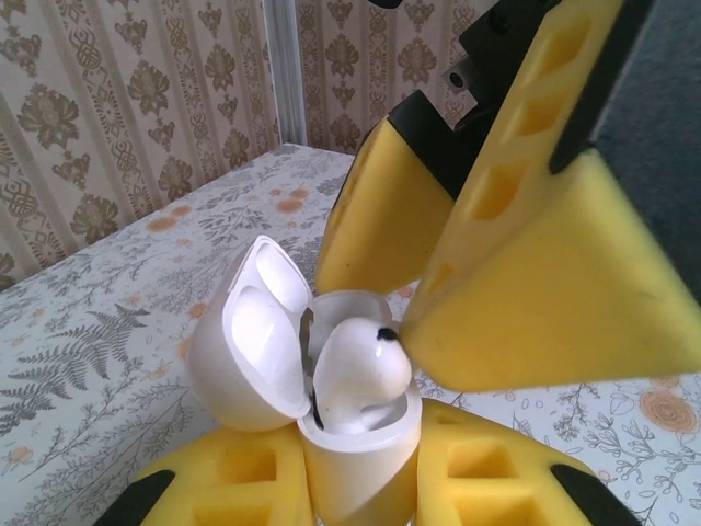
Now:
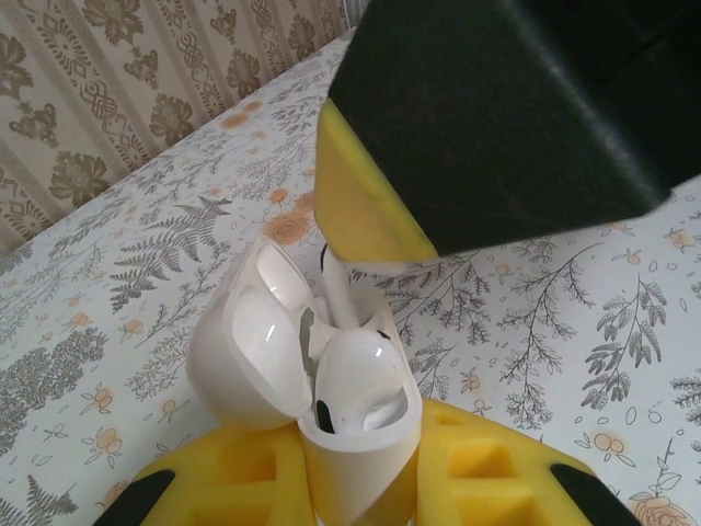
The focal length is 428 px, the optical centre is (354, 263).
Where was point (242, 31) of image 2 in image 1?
[178, 140]
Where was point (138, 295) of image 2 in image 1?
[32, 416]
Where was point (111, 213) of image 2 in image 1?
[12, 315]
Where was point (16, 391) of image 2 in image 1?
out of view
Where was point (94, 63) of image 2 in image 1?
[21, 163]
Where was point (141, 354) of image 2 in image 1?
[26, 490]
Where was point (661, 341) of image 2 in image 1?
hidden
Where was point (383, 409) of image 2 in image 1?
moved
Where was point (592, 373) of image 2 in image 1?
hidden
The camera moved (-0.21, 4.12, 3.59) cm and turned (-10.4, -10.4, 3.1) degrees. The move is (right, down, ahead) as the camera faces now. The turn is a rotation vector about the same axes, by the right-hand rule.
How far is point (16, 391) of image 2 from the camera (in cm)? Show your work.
Same point in image 1: out of view, so can't triangulate
Depth by eye: about 32.0 cm
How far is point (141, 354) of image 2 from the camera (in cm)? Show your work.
Same point in image 1: (26, 490)
Lens distortion: small
Without the rotation = (26, 490) rotated by (10.4, 10.4, -3.1) degrees = (161, 393)
Parallax in y = 393 - 354 = 39 px
Pixels from centre = 393 - 263 = 130 px
Depth = (focal length * move down - pixels from centre * move ahead) / parallax = (428 * 4.12 - 130 * 3.59) / 39 = (1763.36 - 466.7) / 39 = 1296.66 / 39 = 33.2 cm
